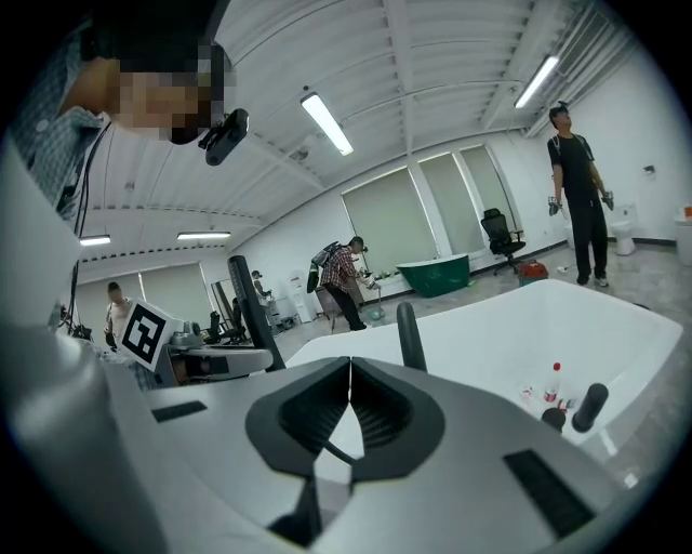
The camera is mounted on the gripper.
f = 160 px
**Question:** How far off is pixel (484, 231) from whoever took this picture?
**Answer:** 2.58 m or so.

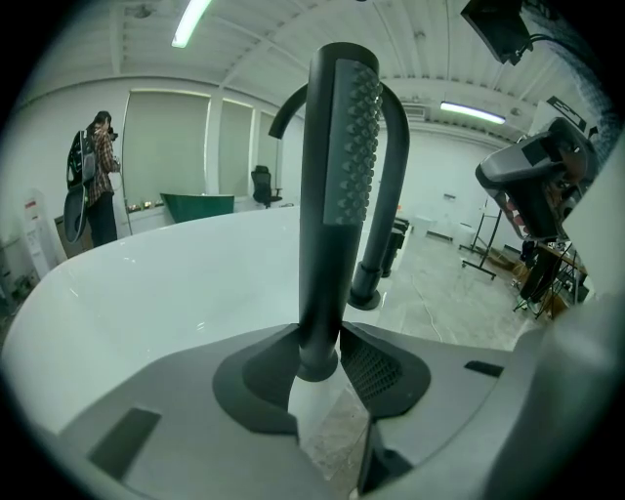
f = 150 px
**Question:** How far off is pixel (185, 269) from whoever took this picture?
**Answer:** 0.47 m or so.

